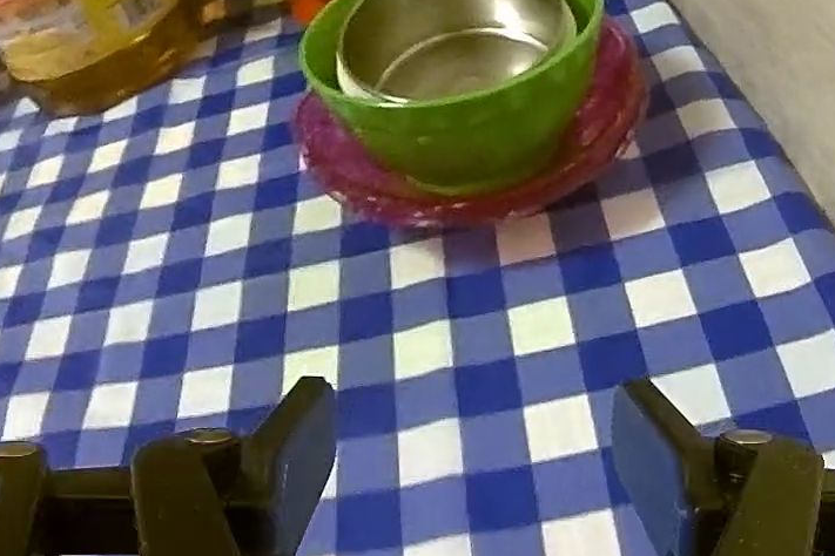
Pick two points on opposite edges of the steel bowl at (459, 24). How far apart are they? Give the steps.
Actual size ≈ 11.5 cm
Edges: (338, 43), (569, 5)
Size in the image = √((569 − 338)² + (43 − 5)²) = 234 px
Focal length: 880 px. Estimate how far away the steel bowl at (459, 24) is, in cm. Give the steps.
Distance = focal length × actual size ÷ size in the image = 880 × 11.5 ÷ 234 = 43.2 cm
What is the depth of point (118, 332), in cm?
44.4
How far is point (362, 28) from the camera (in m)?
0.44
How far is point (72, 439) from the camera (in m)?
0.39
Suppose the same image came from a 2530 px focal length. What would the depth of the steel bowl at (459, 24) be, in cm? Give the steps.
Distance = focal length × actual size ÷ size in the image = 2530 × 11.5 ÷ 234 = 124.3 cm
